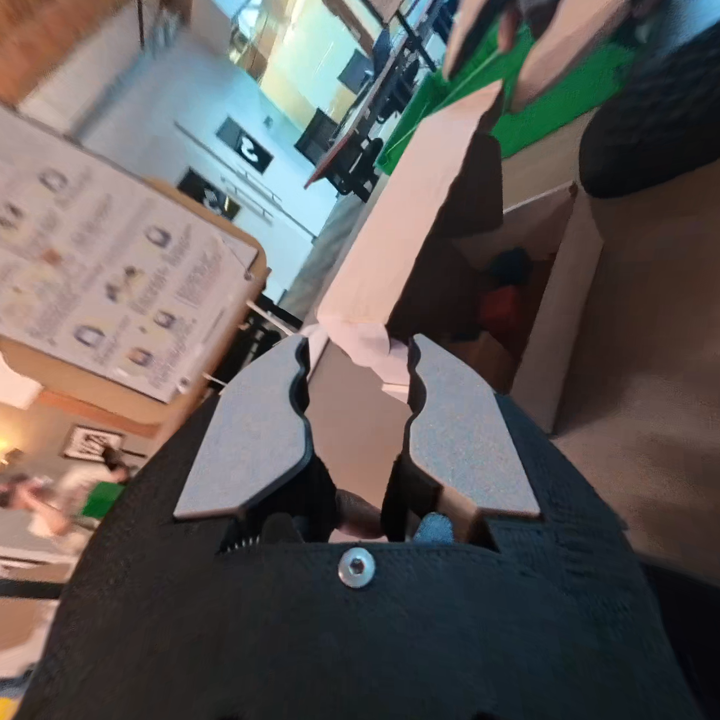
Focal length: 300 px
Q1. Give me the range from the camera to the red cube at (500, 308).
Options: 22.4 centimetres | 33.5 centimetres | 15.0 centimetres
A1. 22.4 centimetres

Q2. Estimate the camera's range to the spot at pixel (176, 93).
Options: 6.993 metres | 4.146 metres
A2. 4.146 metres

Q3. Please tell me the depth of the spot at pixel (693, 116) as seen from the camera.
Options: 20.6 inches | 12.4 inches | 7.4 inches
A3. 7.4 inches

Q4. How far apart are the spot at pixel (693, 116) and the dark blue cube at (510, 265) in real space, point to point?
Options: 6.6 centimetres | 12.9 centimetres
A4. 12.9 centimetres

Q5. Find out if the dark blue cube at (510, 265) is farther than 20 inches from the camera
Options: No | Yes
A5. No

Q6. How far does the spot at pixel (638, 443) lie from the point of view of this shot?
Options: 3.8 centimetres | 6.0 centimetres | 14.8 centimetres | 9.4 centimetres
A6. 14.8 centimetres

